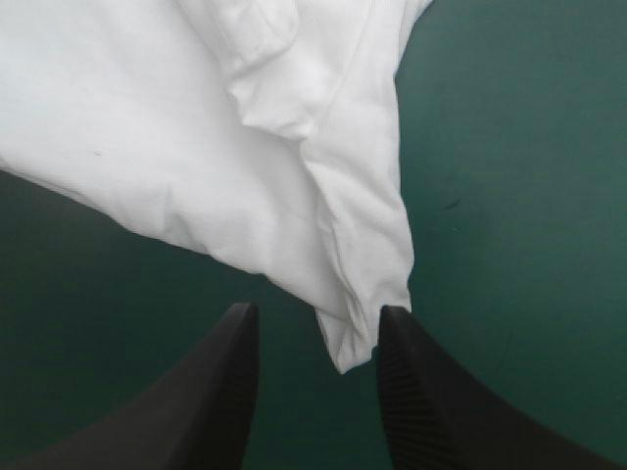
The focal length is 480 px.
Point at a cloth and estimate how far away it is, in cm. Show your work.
Pixel: (227, 126)
Endpoints: (44, 186), (398, 186)
Apparent size = 398 − 44 = 354 px
Actual size ≈ 16.1 cm
Distance from the camera = focal length × actual size / apparent size = 480 × 16.1 / 354 = 21.8 cm
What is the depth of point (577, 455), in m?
0.062
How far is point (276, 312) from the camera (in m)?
0.226
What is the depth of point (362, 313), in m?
0.191
